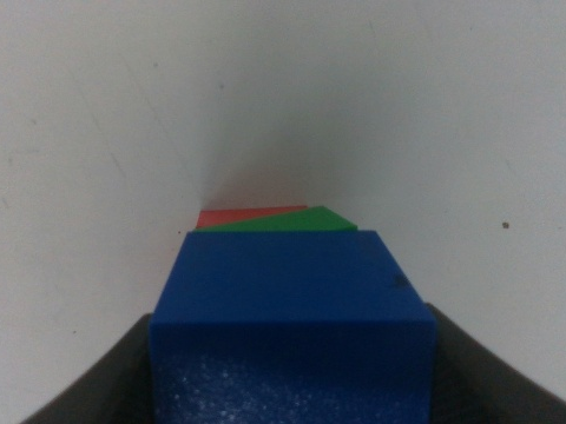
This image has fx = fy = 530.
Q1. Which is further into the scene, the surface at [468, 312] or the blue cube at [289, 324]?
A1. surface at [468, 312]

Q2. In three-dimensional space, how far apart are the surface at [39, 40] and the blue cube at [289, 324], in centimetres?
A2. 18.4

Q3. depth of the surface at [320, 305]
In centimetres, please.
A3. 10.6

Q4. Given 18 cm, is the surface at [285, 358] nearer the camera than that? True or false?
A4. True

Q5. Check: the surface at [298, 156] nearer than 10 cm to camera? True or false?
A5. False

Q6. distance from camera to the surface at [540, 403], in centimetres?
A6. 7.8

